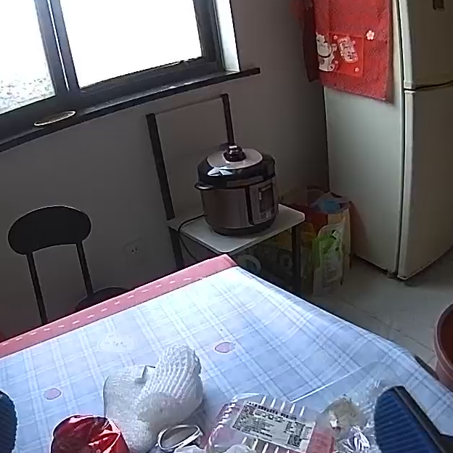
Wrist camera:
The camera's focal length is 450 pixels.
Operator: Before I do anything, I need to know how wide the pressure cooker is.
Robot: 0.25 m
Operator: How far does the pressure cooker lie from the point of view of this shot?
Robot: 1.44 m
